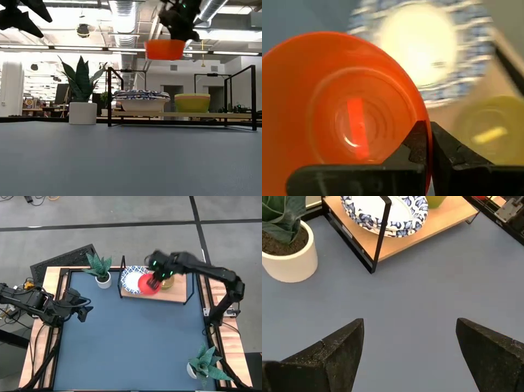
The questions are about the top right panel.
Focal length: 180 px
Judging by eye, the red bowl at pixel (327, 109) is 15.6cm from the camera.
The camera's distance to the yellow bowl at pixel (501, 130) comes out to 25.5cm.
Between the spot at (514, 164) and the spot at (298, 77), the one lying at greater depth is the spot at (514, 164).
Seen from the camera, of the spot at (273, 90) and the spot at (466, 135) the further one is the spot at (466, 135).
